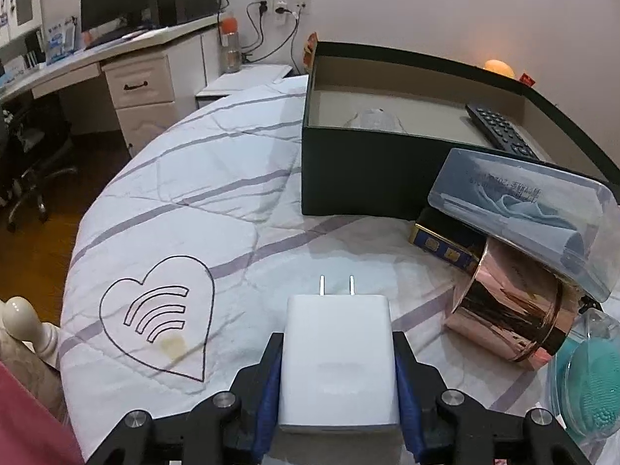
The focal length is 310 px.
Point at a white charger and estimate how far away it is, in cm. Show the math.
Location: (337, 357)
Endpoints: (282, 354), (394, 353)
Size in the image = sqrt((394 - 282)^2 + (354 - 353)^2) = 112 px
True size ≈ 3.9 cm
Distance = focal length * true size / size in the image = 310 * 3.9 / 112 = 10.8 cm
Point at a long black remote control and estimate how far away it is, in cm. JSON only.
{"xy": [499, 131], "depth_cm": 24.5}
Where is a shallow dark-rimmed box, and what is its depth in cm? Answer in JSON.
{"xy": [367, 172], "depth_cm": 15.2}
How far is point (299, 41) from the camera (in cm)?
109.5
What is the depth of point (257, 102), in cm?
27.1
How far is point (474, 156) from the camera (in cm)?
12.1
